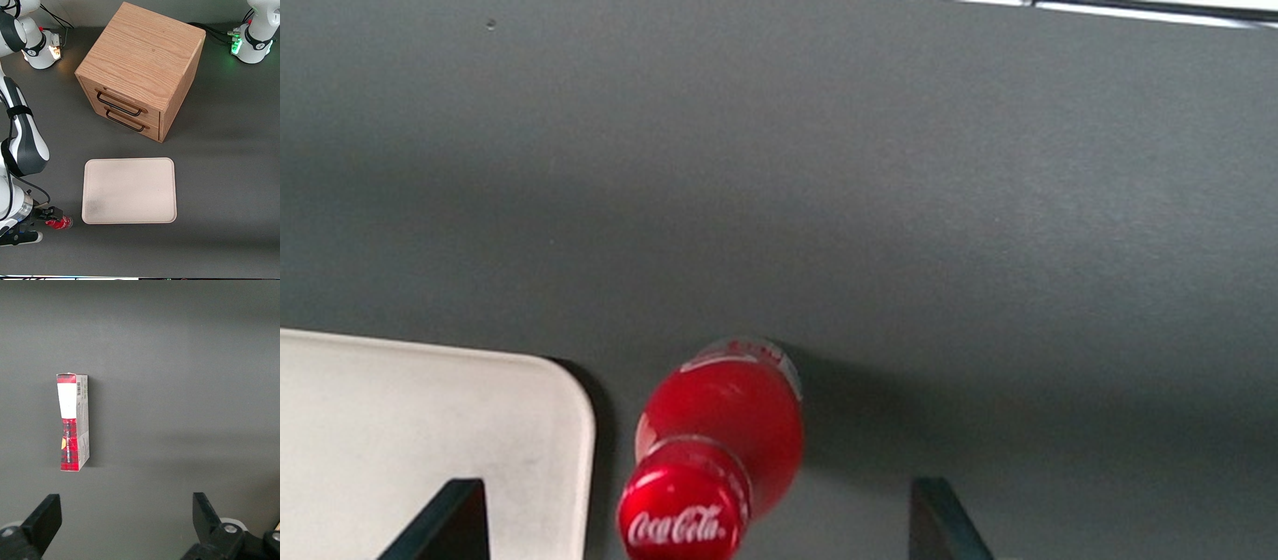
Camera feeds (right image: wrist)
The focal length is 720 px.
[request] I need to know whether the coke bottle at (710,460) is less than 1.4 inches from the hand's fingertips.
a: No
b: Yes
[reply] b
